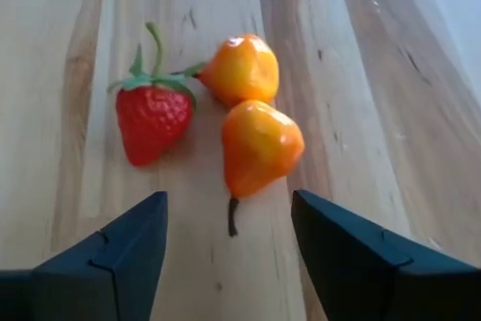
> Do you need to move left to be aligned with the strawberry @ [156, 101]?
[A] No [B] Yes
[B]
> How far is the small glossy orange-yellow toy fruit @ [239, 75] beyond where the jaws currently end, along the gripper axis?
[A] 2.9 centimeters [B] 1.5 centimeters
[A]
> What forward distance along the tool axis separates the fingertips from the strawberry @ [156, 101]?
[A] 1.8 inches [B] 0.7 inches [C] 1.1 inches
[B]
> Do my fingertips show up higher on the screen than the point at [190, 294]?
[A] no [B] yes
[B]
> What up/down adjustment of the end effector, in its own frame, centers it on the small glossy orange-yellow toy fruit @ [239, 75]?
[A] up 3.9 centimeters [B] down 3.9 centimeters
[A]
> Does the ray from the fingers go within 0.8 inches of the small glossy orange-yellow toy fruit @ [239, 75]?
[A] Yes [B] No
[B]
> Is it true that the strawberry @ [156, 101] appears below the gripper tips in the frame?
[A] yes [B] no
[B]
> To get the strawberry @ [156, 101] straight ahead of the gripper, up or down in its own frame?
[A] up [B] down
[A]
